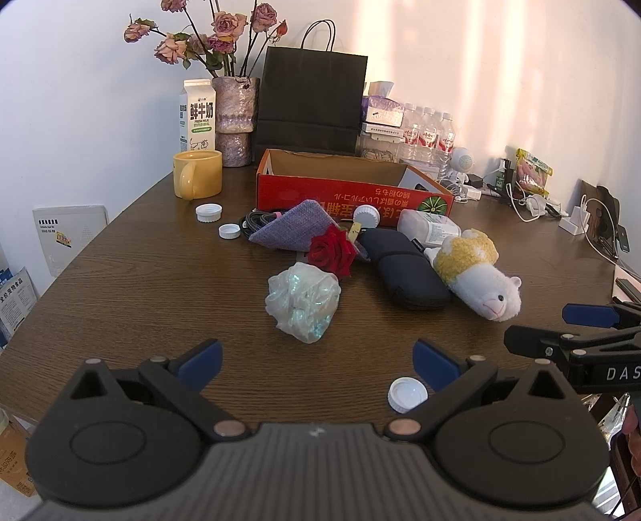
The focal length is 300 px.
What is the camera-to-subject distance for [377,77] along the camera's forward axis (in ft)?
2.394

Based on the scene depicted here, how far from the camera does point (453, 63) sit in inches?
27.55

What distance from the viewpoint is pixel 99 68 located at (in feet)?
1.953

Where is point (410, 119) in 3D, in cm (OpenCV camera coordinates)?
(27.3, -43.8, 78.0)

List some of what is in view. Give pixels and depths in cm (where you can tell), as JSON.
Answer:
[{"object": "yellow mug", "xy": [197, 174], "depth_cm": 48.8}, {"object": "brown table", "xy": [140, 289], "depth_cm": 28.3}, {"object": "dark blue case", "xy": [405, 273], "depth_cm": 31.2}, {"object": "clear plastic ball", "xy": [303, 299]}, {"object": "purple cloth pouch", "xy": [297, 231], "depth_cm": 33.2}, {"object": "red cardboard box", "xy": [353, 192], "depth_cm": 45.1}]

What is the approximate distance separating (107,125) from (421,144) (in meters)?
0.995

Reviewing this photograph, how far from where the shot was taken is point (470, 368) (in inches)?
3.61

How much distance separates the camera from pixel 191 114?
1.931 ft

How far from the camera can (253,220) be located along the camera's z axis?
1.262ft

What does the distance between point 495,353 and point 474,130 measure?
84.9cm

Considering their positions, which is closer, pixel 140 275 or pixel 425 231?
pixel 140 275

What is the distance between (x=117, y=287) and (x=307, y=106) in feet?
1.996

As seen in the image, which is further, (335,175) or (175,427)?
(335,175)

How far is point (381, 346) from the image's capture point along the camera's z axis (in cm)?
25.8

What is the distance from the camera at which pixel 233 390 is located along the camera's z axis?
0.663 ft

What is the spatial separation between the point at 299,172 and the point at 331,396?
1.774 ft

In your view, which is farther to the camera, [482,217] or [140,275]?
[482,217]

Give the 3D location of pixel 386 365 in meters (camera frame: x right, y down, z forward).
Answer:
(0.058, 0.083, 0.240)
